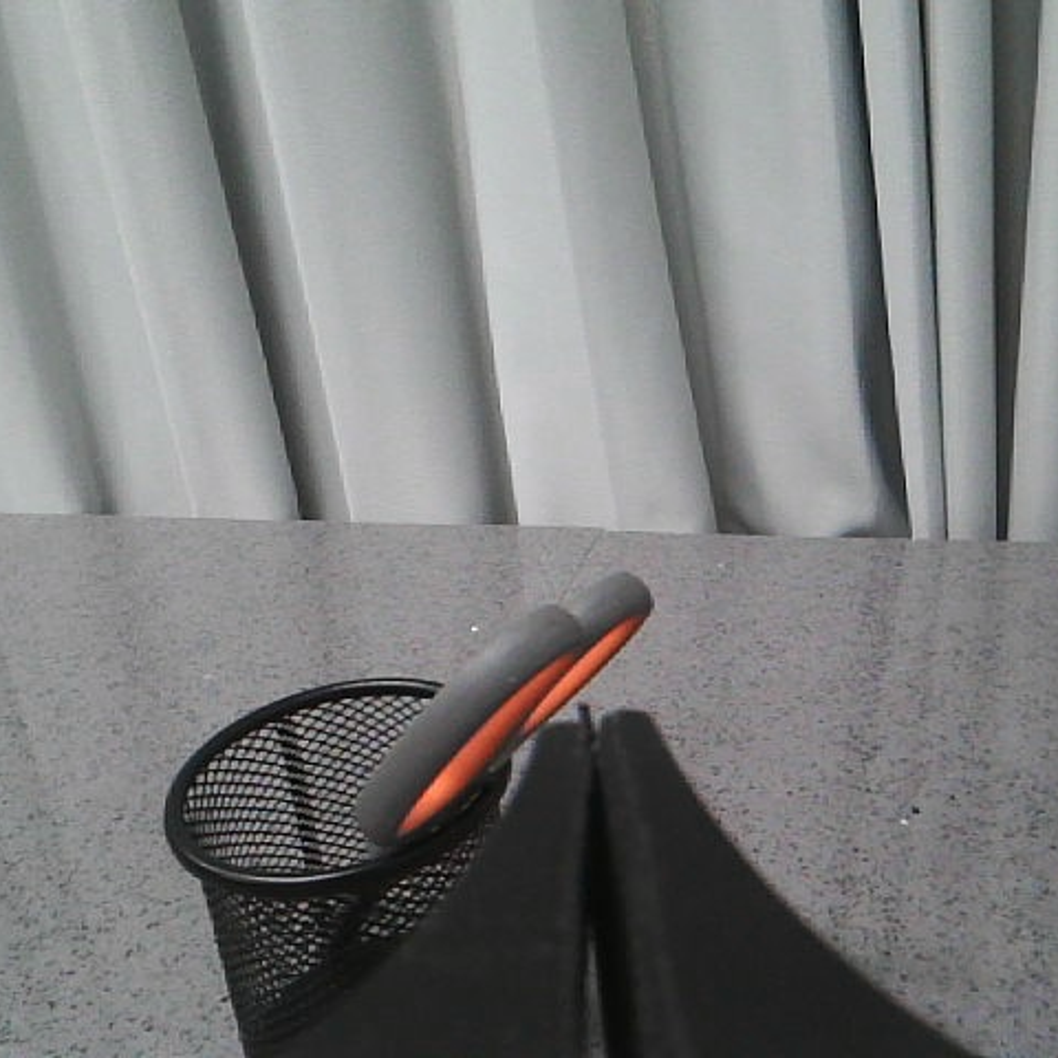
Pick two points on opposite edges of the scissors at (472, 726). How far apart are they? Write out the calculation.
True span ≈ 7.7 cm
Endpoints: (366, 833), (625, 574)
Span in pixels = √((625 − 366)² + (833 − 574)²) = 366 px
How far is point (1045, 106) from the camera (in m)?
0.550
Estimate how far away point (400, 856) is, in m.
0.251
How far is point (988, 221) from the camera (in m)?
0.574
